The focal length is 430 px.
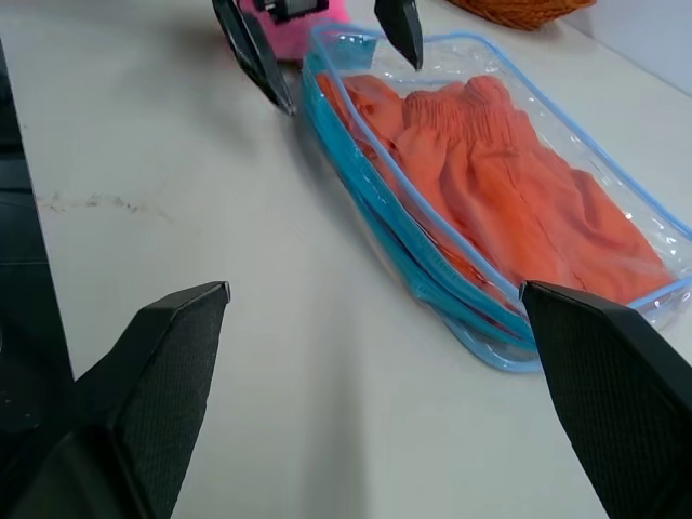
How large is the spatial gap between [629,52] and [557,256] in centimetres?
61.6

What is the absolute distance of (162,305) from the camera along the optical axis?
0.254 ft

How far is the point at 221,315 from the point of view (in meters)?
0.10

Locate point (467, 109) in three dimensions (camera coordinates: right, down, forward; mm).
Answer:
(85, -100, 284)

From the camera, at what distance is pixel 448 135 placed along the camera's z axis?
0.26 m

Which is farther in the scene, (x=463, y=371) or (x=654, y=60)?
(x=654, y=60)

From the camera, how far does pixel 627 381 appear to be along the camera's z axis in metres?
0.07

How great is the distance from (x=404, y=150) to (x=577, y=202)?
0.360ft

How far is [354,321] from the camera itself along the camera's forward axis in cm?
18.4

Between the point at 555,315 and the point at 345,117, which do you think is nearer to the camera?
the point at 555,315

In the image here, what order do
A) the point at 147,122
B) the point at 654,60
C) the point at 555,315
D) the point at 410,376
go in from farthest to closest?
the point at 654,60, the point at 147,122, the point at 410,376, the point at 555,315

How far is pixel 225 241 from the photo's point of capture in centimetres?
19.6

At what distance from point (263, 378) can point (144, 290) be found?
61 millimetres

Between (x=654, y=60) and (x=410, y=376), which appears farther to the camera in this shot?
(x=654, y=60)

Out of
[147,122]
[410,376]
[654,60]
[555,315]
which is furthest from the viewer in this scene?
[654,60]

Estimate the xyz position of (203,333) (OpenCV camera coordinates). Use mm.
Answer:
(-27, 15, 85)

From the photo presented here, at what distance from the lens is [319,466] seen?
0.458 feet

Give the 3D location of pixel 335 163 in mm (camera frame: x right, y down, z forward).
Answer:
(-2, -53, 236)

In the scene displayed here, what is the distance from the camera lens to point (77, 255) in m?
0.17

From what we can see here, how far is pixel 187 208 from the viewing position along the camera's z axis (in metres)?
0.20

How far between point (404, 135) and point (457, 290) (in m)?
0.11

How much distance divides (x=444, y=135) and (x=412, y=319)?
0.13m

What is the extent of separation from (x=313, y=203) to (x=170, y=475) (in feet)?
0.57
